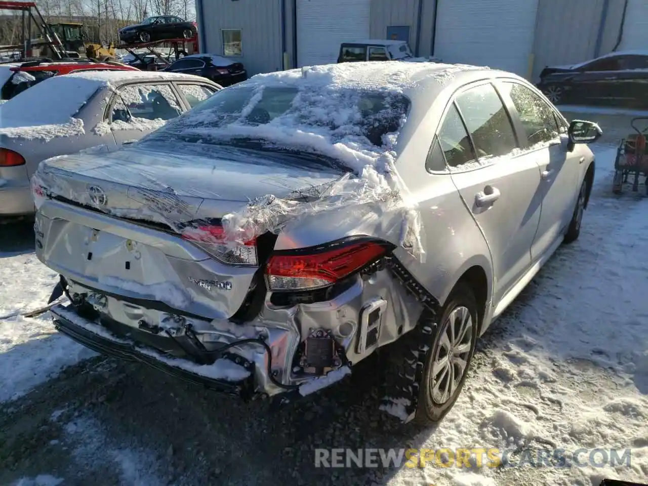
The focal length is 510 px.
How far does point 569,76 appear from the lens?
13.4 meters

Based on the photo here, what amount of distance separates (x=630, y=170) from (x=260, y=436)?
635 centimetres

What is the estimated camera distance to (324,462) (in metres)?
2.42

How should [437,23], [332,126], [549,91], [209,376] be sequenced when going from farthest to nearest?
[437,23] > [549,91] > [332,126] > [209,376]

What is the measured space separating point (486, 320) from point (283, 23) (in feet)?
68.4

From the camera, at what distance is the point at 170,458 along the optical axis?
2.43 m

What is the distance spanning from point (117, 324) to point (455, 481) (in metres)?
1.72

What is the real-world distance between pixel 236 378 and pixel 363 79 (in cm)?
191

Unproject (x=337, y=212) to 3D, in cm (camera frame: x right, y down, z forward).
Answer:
(5, -12, 195)

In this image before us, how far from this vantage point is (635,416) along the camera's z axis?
8.89 feet

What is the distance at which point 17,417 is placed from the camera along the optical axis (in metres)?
2.68

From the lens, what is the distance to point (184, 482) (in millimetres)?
2295

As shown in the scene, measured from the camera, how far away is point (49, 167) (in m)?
2.49

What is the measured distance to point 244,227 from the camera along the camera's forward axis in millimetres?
1820

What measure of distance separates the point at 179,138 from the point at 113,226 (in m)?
0.96

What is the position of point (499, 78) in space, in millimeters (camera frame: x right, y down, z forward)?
(1173, -1099, 3408)

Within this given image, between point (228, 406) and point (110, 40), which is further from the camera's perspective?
point (110, 40)

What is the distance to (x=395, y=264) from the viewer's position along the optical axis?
6.81 ft

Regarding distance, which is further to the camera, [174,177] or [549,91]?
[549,91]

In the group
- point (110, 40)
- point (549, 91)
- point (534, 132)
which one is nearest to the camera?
point (534, 132)

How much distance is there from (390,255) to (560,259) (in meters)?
3.39

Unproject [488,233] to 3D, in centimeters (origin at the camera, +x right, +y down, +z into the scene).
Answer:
(89, -5, 274)
